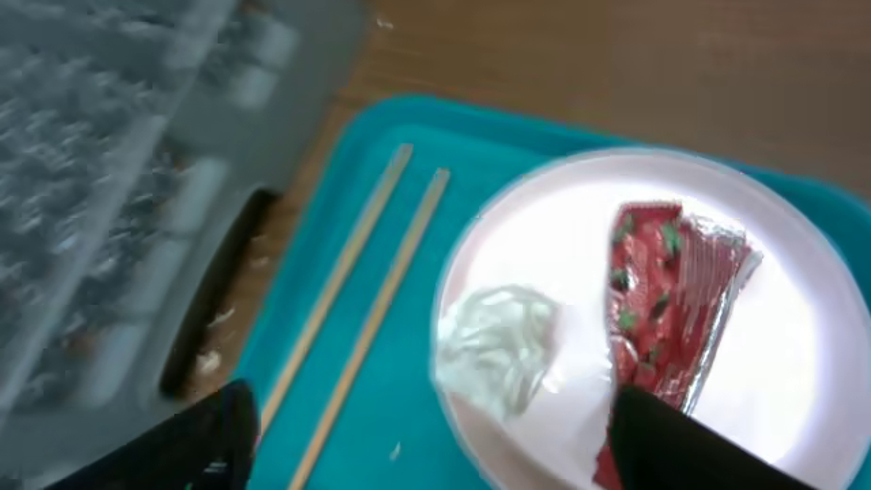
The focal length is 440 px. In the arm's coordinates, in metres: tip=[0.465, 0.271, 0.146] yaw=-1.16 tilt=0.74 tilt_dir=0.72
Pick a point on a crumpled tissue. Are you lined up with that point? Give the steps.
Crumpled tissue: pixel (497, 346)
Where the gripper would land, going straight down: (506, 382)
Offset right in the picture ~ -0.004 m
Offset up in the picture ~ 0.018 m
Picture right, in the arm's axes = (cos(yaw), sin(yaw)) = (cos(-1.16), sin(-1.16)) = (0.399, -0.917)
Picture up, in the arm's axes = (-sin(yaw), cos(yaw)) = (0.917, 0.399)
Move = offset right * picture right + offset up * picture up = -0.004 * (0.399, -0.917) + 0.018 * (0.917, 0.399) = (0.015, 0.011) m
Target = tip + move = (0.465, 0.271) + (0.015, 0.011) = (0.480, 0.282) m
Distance to move = sqrt(0.015**2 + 0.011**2) = 0.019 m
Lined up (within 0.02 m)? 0.019 < 0.02, so yes
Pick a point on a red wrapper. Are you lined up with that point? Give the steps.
Red wrapper: pixel (668, 306)
Where the gripper would land, going straight down: (506, 382)
Offset right in the picture ~ 0.078 m
Offset up in the picture ~ 0.035 m
Picture right, in the arm's axes = (cos(yaw), sin(yaw)) = (cos(-1.16), sin(-1.16)) = (0.399, -0.917)
Picture up, in the arm's axes = (-sin(yaw), cos(yaw)) = (0.917, 0.399)
Move = offset right * picture right + offset up * picture up = 0.078 * (0.399, -0.917) + 0.035 * (0.917, 0.399) = (0.063, -0.058) m
Target = tip + move = (0.465, 0.271) + (0.063, -0.058) = (0.528, 0.213) m
Distance to move = sqrt(0.063**2 + (-0.058)**2) = 0.086 m
Lined up (within 0.02 m)? 0.086 >= 0.02, so no
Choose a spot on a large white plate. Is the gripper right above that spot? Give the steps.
Large white plate: pixel (788, 407)
Where the gripper would land, going straight down: (506, 382)
Offset right in the picture ~ 0.120 m
Offset up in the picture ~ -0.009 m
Picture right, in the arm's axes = (cos(yaw), sin(yaw)) = (cos(-1.16), sin(-1.16)) = (0.399, -0.917)
Picture up, in the arm's axes = (-sin(yaw), cos(yaw)) = (0.917, 0.399)
Move = offset right * picture right + offset up * picture up = 0.120 * (0.399, -0.917) + (-0.009) * (0.917, 0.399) = (0.040, -0.114) m
Target = tip + move = (0.465, 0.271) + (0.040, -0.114) = (0.505, 0.157) m
Distance to move = sqrt(0.040**2 + (-0.114)**2) = 0.121 m
Lined up (within 0.02 m)? 0.121 >= 0.02, so no
